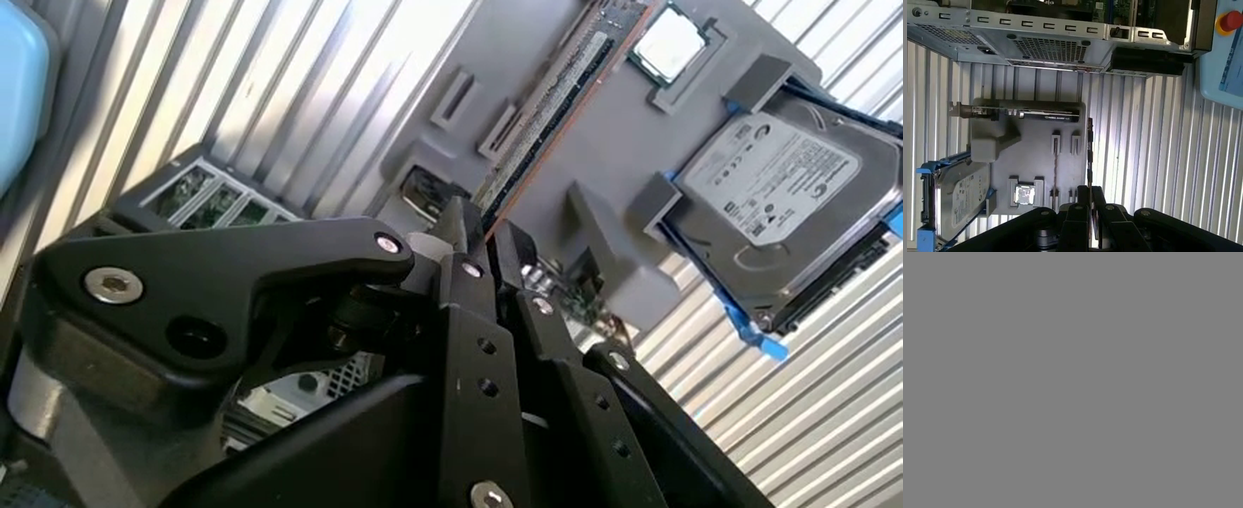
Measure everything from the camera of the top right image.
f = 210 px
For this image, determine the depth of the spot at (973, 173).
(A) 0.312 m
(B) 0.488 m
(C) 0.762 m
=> A
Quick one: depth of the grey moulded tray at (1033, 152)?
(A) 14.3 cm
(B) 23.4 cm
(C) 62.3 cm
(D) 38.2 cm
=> D
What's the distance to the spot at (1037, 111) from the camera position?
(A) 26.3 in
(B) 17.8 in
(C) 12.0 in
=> C
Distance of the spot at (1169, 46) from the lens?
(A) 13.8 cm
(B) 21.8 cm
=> B
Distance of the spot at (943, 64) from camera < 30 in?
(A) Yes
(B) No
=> A
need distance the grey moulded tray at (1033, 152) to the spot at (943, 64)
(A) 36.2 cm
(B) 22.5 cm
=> B
